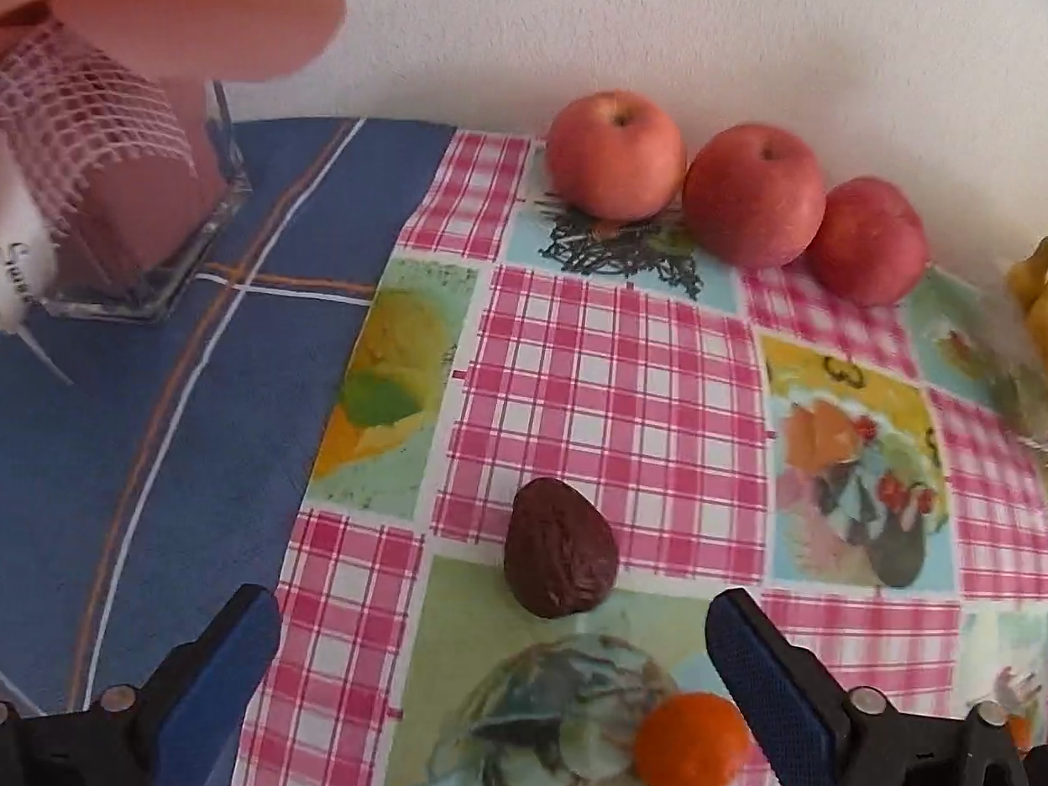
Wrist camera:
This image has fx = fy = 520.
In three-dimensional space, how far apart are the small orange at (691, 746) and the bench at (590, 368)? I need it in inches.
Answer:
~5.5 in
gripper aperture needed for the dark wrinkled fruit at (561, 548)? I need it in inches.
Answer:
~1.4 in
